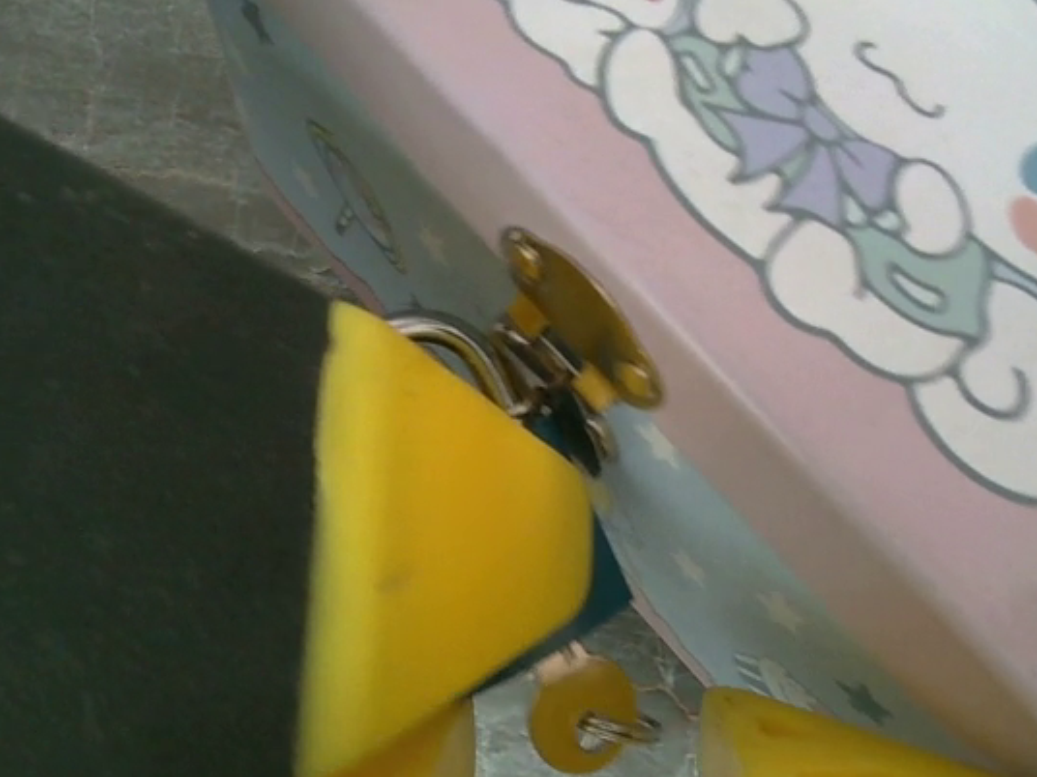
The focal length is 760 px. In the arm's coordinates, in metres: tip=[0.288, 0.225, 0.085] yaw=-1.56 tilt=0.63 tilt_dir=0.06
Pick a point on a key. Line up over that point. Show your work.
Key: pixel (579, 719)
Where the gripper would land: (590, 718)
Offset right in the picture ≈ -0.001 m
Offset up in the picture ≈ 0.000 m
Picture right, in the arm's axes = (cos(yaw), sin(yaw)) = (cos(-1.56), sin(-1.56)) = (0.011, -1.000)
Picture up, in the arm's axes = (-sin(yaw), cos(yaw)) = (1.000, 0.011)
Move = offset right * picture right + offset up * picture up = -0.001 * (0.011, -1.000) + 0.000 * (1.000, 0.011) = (0.000, 0.001) m
Target = tip + move = (0.288, 0.225) + (0.000, 0.001) = (0.288, 0.226) m
Distance to move = sqrt(0.000^2 + 0.001^2) = 0.001 m
Lined up to begin with (within 0.02 m)? 0.001 < 0.02, so yes
